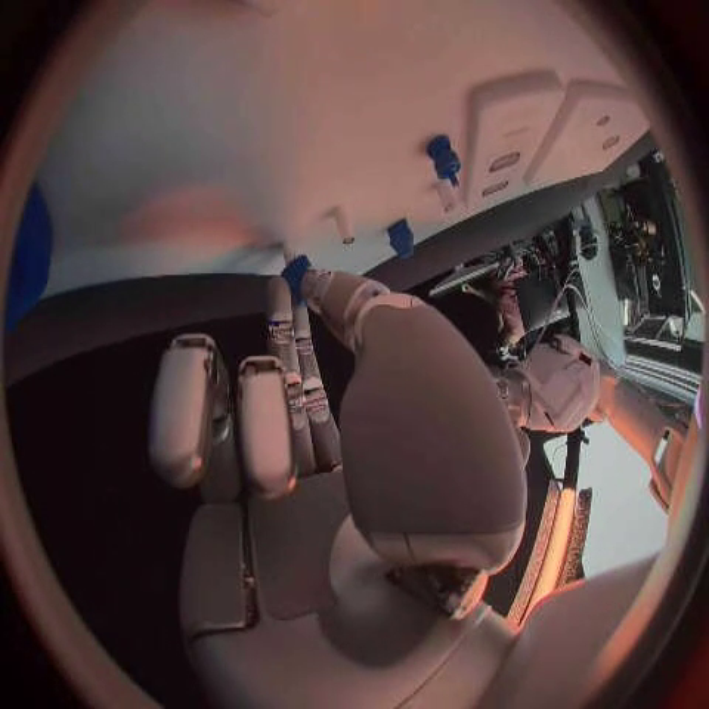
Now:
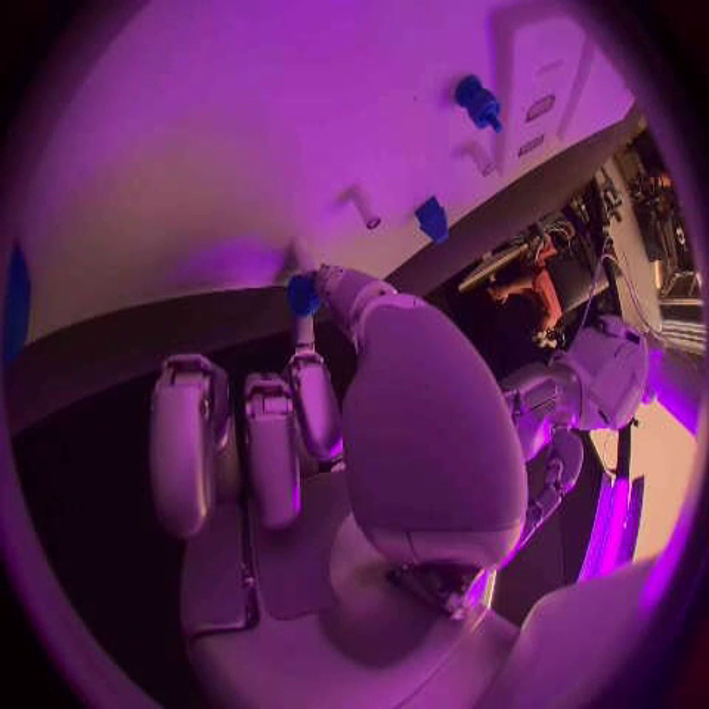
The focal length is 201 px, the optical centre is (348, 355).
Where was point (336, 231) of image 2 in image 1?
[315, 237]
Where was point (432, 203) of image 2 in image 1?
[402, 224]
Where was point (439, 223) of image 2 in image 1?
[406, 241]
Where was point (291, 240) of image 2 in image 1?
[277, 239]
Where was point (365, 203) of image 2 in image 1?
[343, 221]
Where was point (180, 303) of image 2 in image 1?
[174, 279]
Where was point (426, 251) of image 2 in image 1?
[390, 263]
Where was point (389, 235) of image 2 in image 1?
[362, 246]
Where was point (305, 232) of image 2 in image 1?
[290, 235]
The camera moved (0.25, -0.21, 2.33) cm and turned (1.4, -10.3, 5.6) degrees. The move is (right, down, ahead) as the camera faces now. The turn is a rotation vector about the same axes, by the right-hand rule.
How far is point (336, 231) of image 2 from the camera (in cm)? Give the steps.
Same point in image 1: (315, 237)
Lens distortion: too large to triangulate
Estimated depth ≈ 11.3 cm
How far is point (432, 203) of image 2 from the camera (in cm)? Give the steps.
Same point in image 1: (402, 224)
Lens distortion: too large to triangulate
Estimated depth ≈ 12.2 cm
